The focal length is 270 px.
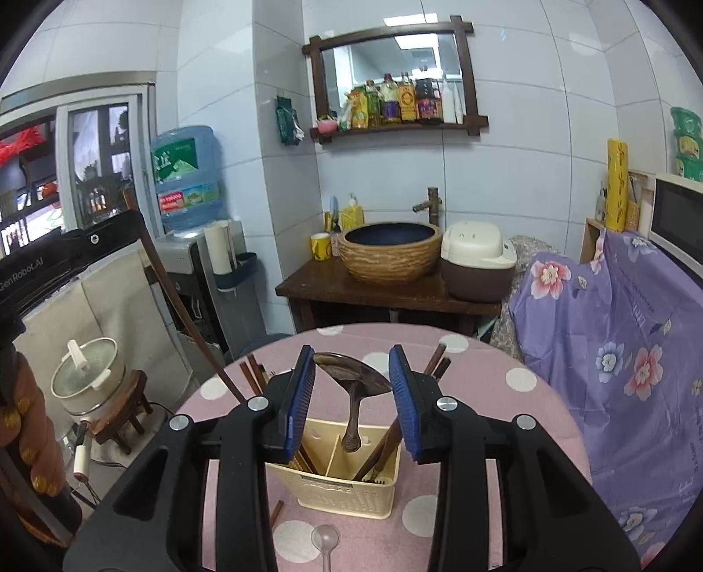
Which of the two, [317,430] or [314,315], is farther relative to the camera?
[314,315]

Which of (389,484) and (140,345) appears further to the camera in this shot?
(140,345)

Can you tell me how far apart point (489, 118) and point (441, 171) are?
1.076 ft

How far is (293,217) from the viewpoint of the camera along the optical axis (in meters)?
1.077

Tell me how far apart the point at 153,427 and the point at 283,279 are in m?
0.733

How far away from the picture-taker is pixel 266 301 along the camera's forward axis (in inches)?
44.86

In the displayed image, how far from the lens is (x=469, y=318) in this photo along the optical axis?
79.4cm

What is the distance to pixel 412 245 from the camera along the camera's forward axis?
0.818 metres

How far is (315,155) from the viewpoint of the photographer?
3.869 feet

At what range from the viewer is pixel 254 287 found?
1.126m

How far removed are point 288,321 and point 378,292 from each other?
469 mm

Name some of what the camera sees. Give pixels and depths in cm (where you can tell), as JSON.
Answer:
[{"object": "caddy", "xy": [347, 489], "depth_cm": 21.3}, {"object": "pink polka-dot cloth", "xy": [519, 379], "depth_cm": 45.4}, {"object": "clear plastic spoon", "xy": [325, 539]}, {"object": "purple floral cover", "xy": [615, 335]}, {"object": "wooden ladle", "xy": [352, 383]}, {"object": "basin", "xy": [389, 251], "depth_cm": 81.7}]

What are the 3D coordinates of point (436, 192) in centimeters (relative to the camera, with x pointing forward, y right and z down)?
(100.7, 33.6, -36.6)

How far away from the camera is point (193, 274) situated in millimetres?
816

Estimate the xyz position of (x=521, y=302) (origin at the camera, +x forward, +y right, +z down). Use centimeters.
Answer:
(68.8, 50.0, 5.2)

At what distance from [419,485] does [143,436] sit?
0.684 meters

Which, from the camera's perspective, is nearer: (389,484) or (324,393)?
(389,484)

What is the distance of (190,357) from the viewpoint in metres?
1.077
